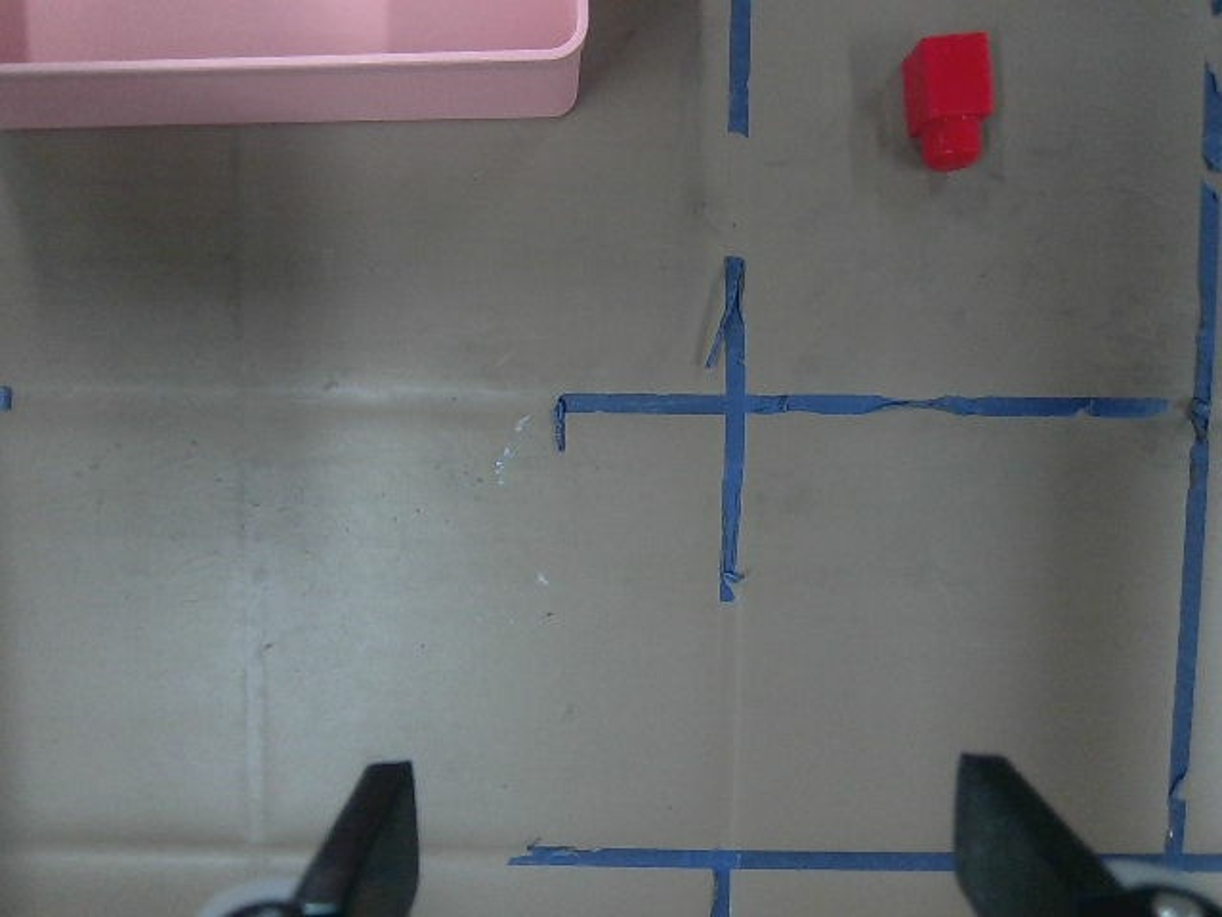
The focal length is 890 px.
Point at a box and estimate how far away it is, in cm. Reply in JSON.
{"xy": [287, 88], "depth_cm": 37.3}
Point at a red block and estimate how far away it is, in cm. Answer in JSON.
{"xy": [948, 96], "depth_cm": 40.6}
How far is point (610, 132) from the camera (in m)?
0.438
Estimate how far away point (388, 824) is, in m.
0.130
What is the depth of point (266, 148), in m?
0.440
